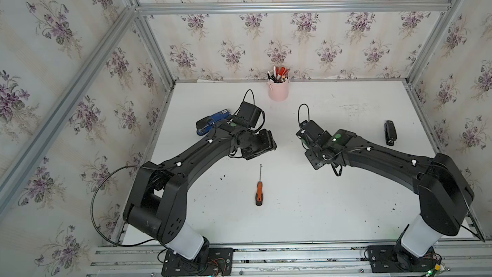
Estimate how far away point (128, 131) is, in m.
0.96
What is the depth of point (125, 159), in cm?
93.3
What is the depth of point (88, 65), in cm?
72.3
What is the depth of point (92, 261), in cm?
75.3
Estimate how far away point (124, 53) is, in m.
0.92
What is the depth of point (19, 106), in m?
0.56
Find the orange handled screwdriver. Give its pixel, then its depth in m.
(259, 196), 0.852 m
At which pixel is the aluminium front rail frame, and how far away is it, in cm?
(467, 262), 76.0 cm
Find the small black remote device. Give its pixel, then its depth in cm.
(390, 129), 101.1 cm
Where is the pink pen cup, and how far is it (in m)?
(277, 92), 1.140 m
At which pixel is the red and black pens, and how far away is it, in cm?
(279, 75), 111.0 cm
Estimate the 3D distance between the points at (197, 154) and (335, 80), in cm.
89.6
